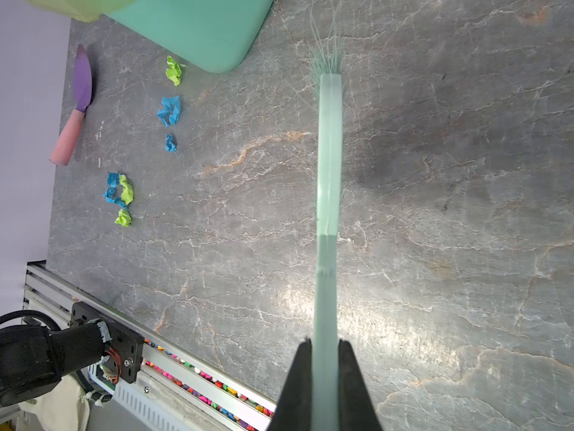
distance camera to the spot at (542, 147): 18 centimetres
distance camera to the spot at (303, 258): 30 centimetres
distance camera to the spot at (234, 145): 36 centimetres
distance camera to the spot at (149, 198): 45 centimetres
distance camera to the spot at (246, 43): 33 centimetres
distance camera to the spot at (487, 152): 20 centimetres
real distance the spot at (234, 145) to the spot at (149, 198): 19 centimetres
